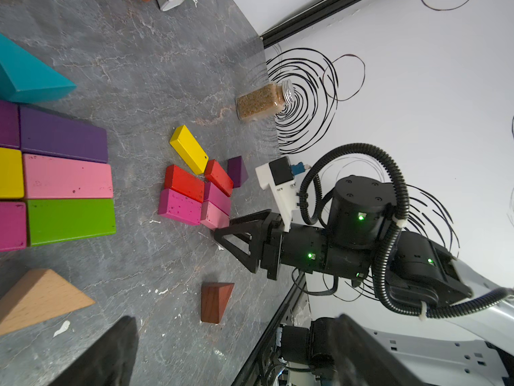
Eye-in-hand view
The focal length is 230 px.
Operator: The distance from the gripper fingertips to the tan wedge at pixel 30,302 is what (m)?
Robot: Close to 0.124 m.
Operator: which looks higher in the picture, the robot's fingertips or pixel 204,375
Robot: In the picture, the robot's fingertips appear higher than pixel 204,375.
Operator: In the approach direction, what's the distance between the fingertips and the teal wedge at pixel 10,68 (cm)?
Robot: The teal wedge at pixel 10,68: 9.5 cm.
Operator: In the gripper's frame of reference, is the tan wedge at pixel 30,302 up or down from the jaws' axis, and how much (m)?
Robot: Shift 0.024 m down.
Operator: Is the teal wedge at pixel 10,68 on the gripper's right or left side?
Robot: Left, no doubt.
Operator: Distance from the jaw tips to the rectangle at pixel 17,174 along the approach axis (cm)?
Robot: That'd be 7.5 cm.
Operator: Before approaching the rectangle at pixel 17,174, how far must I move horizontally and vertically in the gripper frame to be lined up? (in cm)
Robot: Move 14.0 cm to the left and 3.4 cm up.
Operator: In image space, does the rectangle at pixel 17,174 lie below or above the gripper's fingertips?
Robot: In the shot, the rectangle at pixel 17,174 is above the gripper's fingertips.
